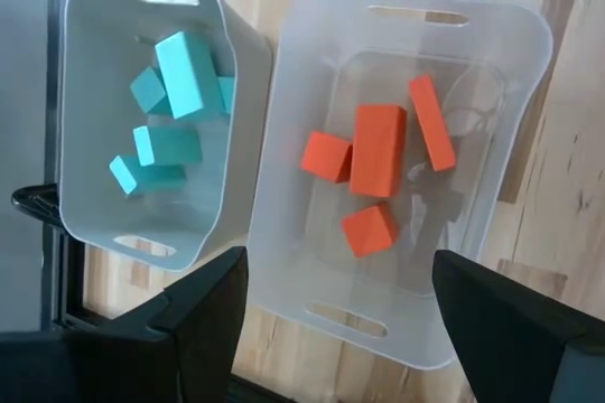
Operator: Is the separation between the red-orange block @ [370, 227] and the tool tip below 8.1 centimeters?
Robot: no
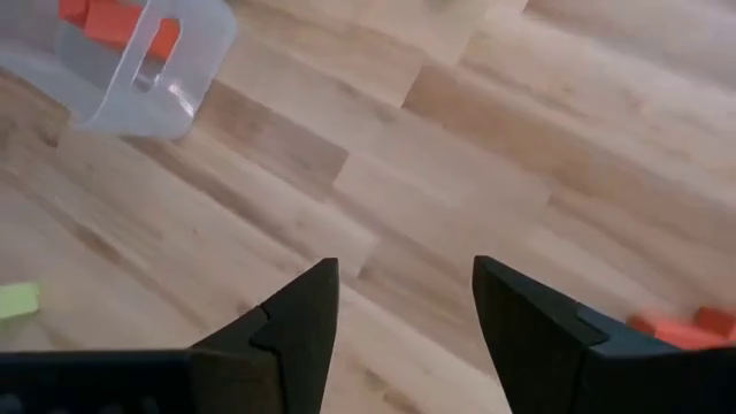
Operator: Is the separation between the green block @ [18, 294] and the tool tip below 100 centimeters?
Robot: yes
